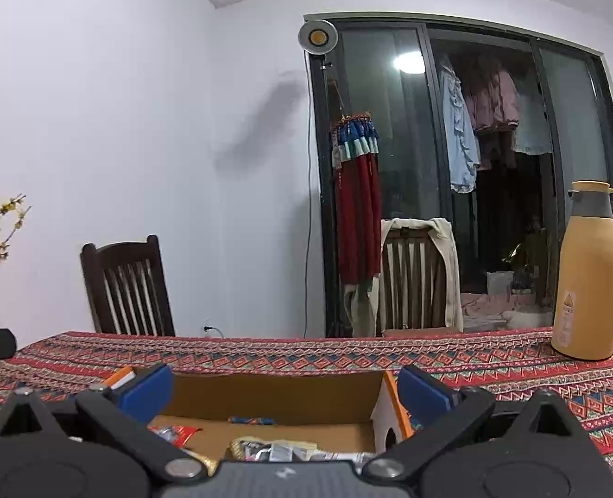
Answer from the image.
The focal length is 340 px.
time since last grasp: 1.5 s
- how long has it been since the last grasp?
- 1.5 s
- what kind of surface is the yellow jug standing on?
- it's on a table covered with a red patterned cloth.
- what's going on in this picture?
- a robot gripper is in front of an open box of small packaged items on a cloth-covered table, with chairs, a tall jug and a glass sliding door with hanging clothes around it.
- Could you estimate how far the open cardboard box seen at (276, 387) is from the camera?
- 1.2 feet
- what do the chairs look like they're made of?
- they look like they're made of wood.
